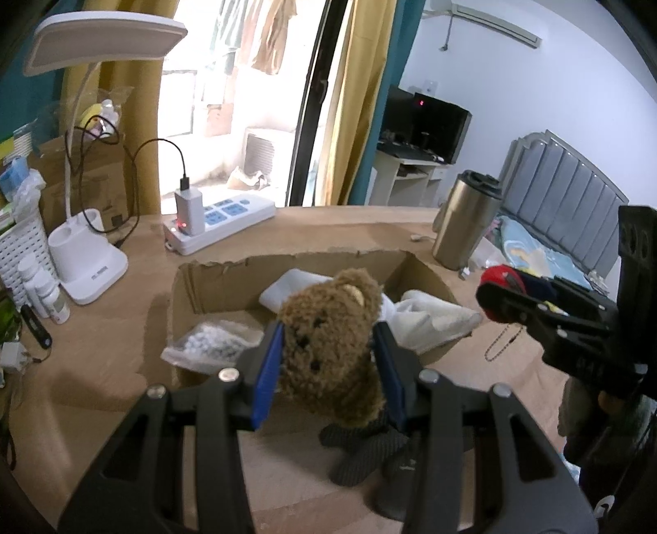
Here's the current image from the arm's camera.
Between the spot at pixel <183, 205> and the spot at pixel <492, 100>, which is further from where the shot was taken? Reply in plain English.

Farther: the spot at pixel <492, 100>

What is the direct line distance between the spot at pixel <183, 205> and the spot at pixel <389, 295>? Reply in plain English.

It's about 295 mm.

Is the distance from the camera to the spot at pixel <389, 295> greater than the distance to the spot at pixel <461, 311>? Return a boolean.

true

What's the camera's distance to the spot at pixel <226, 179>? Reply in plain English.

Around 2316 mm.

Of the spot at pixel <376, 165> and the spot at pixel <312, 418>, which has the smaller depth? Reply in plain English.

The spot at pixel <312, 418> sits closer.

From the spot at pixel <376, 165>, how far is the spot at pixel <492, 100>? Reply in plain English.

Roughly 1330 mm in a straight line.

